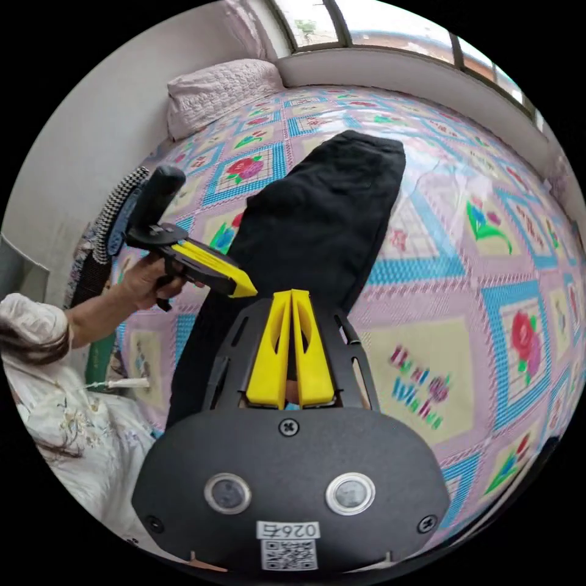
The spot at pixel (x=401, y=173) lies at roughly 212 millimeters from the camera.
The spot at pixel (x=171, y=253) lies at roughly 135 millimeters from the camera.
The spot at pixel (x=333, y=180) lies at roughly 225 millimeters from the camera.
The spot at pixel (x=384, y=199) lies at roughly 204 millimeters from the camera.
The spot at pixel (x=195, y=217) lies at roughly 310 millimeters from the camera.
